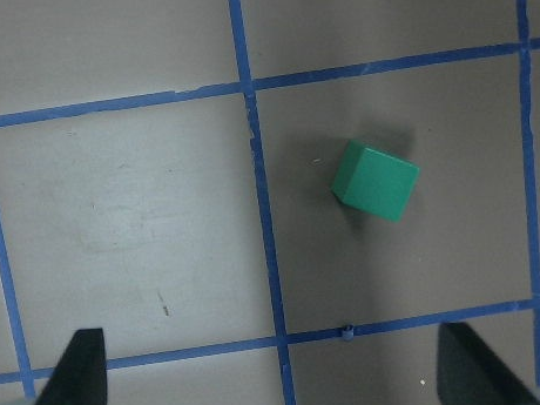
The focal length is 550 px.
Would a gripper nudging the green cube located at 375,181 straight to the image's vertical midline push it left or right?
left

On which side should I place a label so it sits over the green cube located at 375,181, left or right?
right

